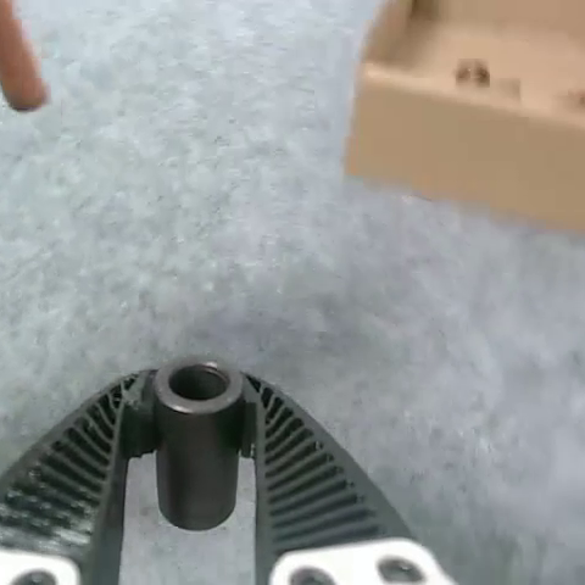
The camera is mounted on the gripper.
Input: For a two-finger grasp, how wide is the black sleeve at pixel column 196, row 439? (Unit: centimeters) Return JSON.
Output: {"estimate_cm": 2}
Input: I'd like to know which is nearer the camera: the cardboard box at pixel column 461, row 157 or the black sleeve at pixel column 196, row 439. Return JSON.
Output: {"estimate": "black sleeve"}
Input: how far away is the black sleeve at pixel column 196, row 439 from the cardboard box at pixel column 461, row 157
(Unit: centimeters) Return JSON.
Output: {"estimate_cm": 24}
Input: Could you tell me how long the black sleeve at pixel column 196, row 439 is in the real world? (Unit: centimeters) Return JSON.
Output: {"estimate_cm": 4}
